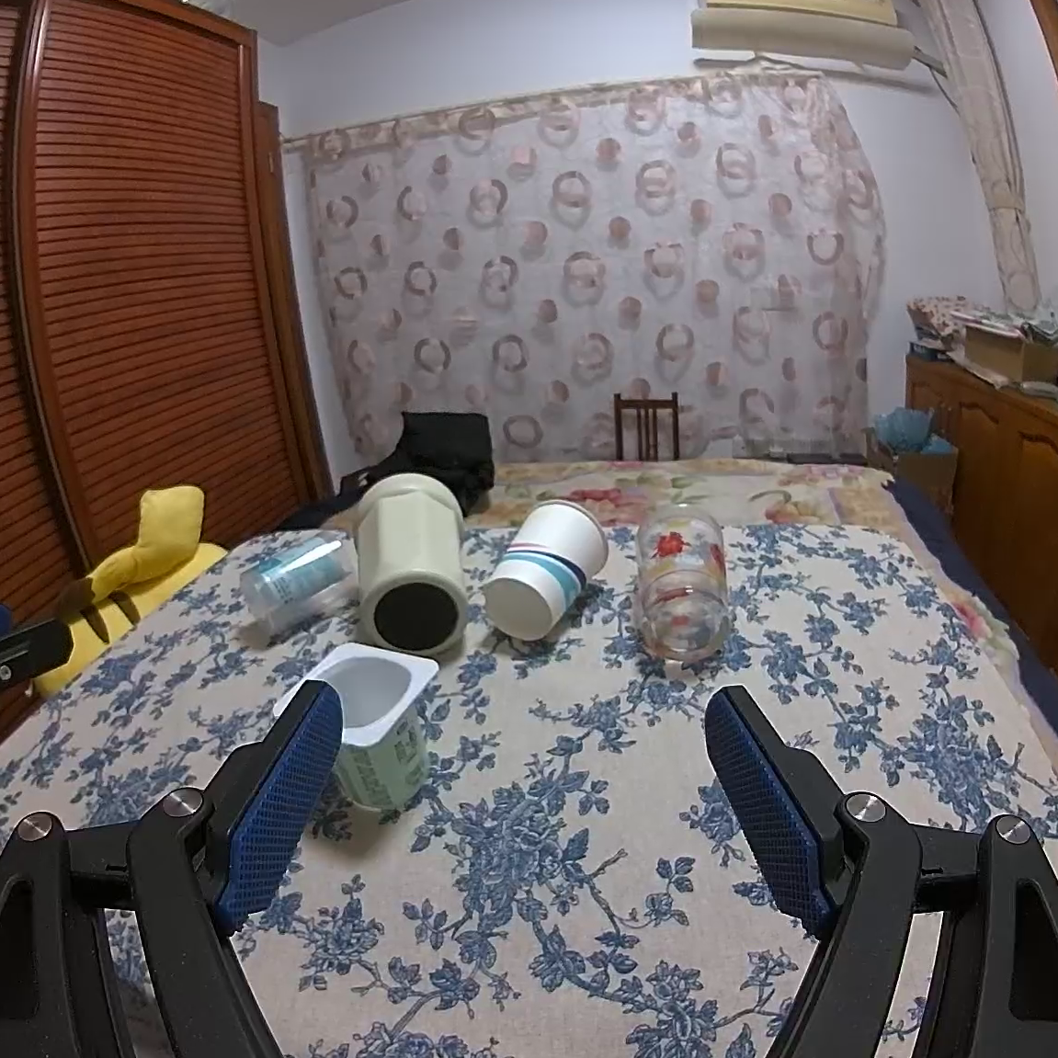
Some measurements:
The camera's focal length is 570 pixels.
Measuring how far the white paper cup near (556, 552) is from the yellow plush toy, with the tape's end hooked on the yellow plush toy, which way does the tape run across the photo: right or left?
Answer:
Right
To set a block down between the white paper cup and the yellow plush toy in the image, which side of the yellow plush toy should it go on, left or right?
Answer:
Right
